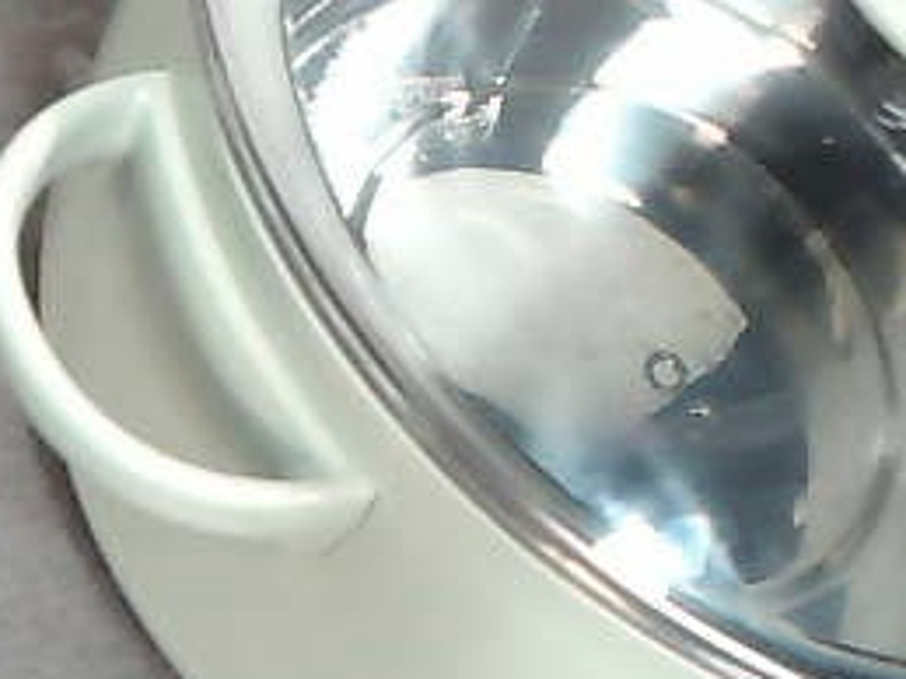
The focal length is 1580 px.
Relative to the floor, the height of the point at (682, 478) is 0.02 meters.
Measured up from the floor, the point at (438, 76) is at 0.05 meters.
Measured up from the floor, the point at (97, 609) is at 0.00 meters.
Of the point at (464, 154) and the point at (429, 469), the point at (464, 154) is lower.
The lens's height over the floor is 0.31 meters.
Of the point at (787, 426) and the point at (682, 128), the point at (787, 426) is lower.
